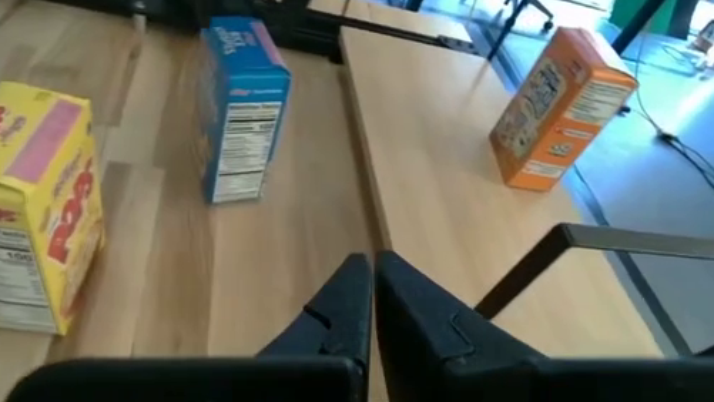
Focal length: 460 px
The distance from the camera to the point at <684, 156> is 2813 mm.
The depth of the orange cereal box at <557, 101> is 369 mm.
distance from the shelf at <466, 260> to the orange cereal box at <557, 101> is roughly 146 mm
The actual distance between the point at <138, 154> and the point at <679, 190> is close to 2846 mm.
